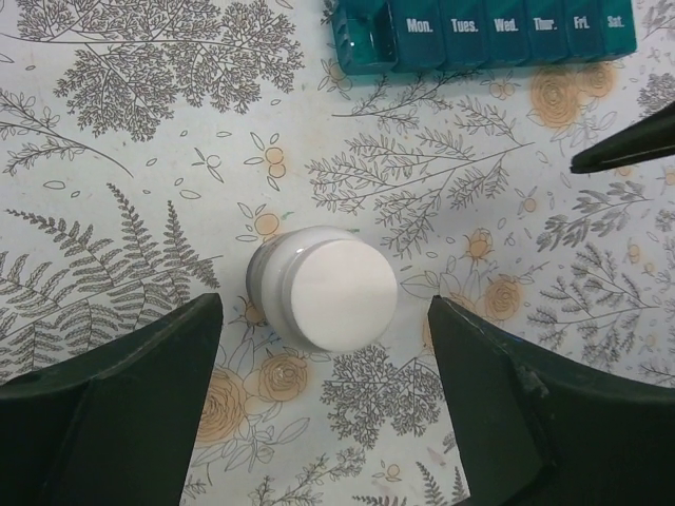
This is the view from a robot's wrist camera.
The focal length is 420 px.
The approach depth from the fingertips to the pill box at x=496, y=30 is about 0.167 m.
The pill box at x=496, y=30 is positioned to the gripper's right.
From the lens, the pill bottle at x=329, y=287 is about 0.138 m away.
